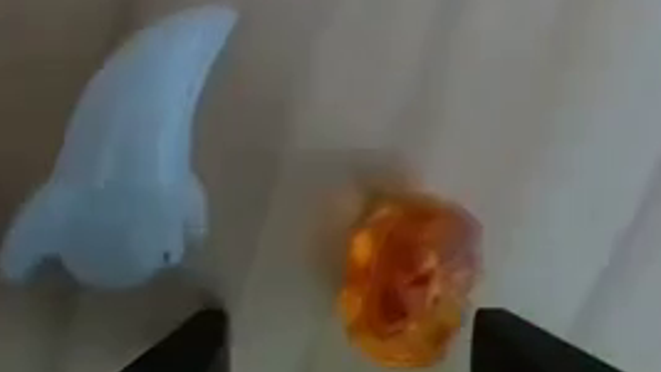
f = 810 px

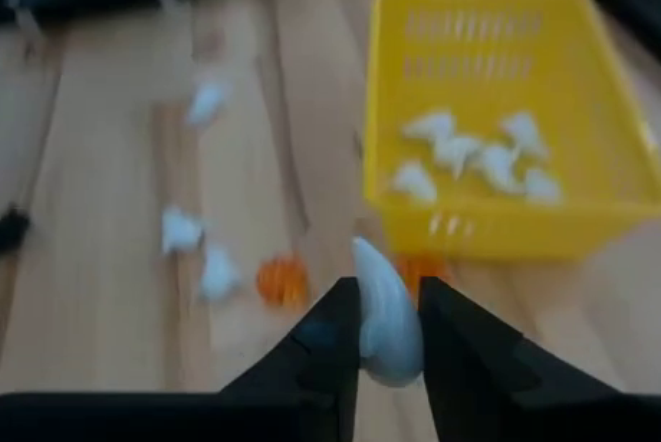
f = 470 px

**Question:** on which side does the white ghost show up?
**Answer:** Left

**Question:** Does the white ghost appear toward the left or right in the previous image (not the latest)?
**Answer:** Left

